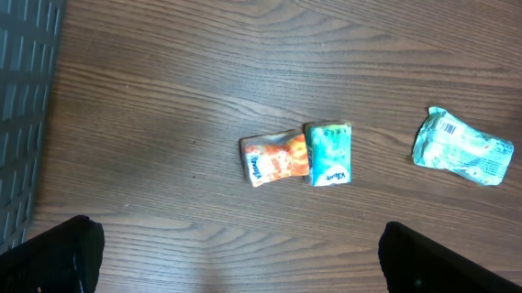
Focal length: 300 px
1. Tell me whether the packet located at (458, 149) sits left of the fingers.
no
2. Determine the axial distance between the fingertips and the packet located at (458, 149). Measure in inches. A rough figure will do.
Still 10 in.
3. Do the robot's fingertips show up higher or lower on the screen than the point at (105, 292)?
In the photo, the robot's fingertips appear higher than the point at (105, 292).
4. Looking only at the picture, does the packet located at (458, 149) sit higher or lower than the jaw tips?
In the picture, the packet located at (458, 149) appears higher than the jaw tips.
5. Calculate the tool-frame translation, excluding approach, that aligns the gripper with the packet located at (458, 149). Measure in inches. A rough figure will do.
The gripper should go 11 in to the right and 5 in down.
